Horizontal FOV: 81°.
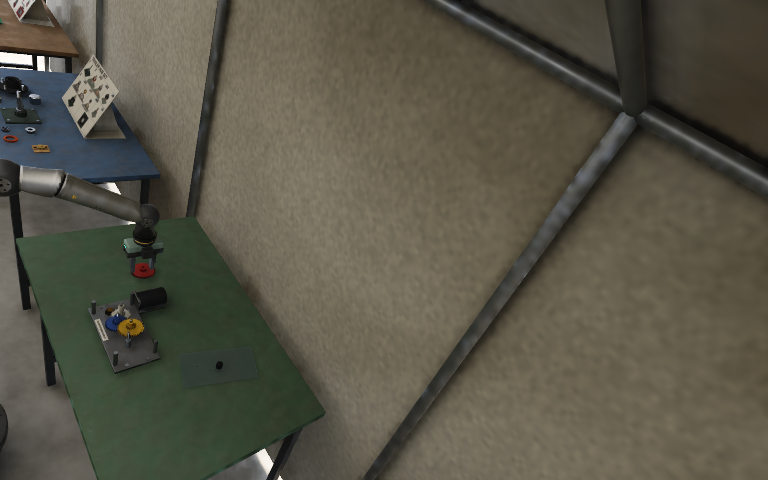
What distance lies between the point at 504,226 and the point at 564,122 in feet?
0.850

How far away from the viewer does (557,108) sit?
903mm

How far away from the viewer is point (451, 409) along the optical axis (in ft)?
4.078

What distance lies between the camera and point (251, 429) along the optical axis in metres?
1.374

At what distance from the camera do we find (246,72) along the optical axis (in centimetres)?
171.6

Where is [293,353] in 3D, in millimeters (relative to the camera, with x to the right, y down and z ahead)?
(-366, 459, 1808)

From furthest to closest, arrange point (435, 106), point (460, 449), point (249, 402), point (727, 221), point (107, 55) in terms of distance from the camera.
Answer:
point (107, 55) → point (249, 402) → point (460, 449) → point (435, 106) → point (727, 221)

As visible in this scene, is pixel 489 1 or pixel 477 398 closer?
pixel 489 1

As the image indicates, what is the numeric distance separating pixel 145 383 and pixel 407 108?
1130mm

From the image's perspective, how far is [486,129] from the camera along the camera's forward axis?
1.025 meters

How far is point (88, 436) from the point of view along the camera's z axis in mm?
1198

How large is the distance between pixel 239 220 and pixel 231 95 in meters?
0.521

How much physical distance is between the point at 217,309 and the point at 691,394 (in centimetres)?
146.8

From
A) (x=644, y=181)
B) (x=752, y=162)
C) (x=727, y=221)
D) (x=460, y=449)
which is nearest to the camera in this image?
(x=752, y=162)

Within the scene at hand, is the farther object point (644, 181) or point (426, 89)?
point (426, 89)

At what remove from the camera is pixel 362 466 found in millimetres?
1593

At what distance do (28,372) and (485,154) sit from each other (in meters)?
2.312

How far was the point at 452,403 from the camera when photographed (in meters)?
1.237

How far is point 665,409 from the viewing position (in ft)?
2.792

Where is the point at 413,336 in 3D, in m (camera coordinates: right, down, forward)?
(0.086, 0.281, 1.303)

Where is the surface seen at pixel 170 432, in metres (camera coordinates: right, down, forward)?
(-0.613, 0.552, 1.282)

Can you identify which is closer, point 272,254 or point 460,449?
point 460,449

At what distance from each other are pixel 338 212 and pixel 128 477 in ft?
3.027
